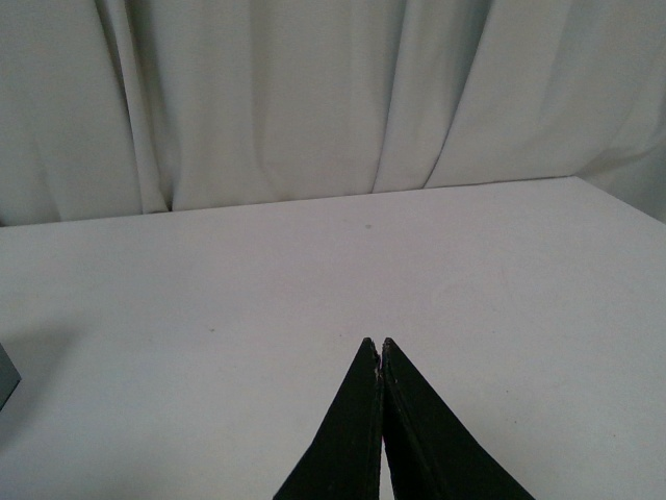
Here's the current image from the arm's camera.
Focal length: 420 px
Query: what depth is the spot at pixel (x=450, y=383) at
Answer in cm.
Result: Approximately 32.4 cm
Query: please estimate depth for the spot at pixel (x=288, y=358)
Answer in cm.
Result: Approximately 34.4 cm
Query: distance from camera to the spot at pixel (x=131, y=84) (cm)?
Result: Approximately 43.4 cm
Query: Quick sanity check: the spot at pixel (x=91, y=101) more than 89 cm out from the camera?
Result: No
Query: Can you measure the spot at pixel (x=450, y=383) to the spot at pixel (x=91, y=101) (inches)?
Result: Approximately 18.1 in
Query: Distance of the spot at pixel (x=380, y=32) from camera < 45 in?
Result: Yes
